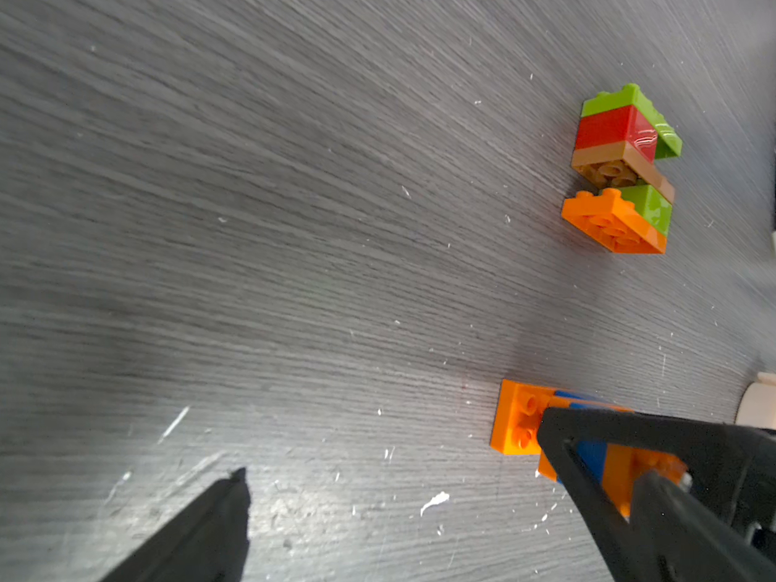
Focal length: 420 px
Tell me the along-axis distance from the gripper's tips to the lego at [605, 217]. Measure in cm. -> ~14.9 cm
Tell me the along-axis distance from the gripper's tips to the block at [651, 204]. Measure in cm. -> ~16.2 cm
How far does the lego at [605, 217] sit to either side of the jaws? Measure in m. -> 0.093 m to the right
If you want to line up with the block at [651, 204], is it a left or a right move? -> right
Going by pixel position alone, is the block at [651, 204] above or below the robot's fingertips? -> above
